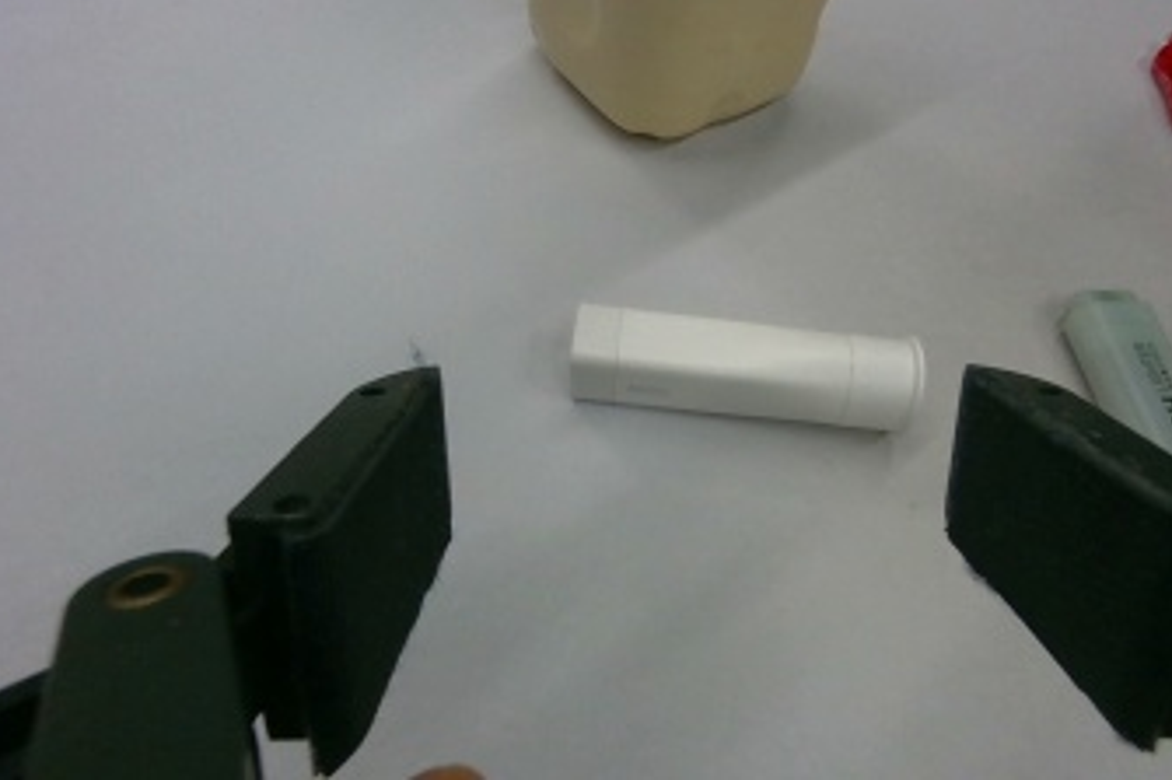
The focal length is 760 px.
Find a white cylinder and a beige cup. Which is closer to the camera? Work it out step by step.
White cylinder: at (669, 362), depth ~ 19.0 cm
Beige cup: at (673, 19), depth ~ 21.8 cm
Depths: 19.0 < 21.8
Closer: white cylinder
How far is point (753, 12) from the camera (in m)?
0.229
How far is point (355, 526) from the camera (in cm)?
7.3
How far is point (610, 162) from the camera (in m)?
0.259
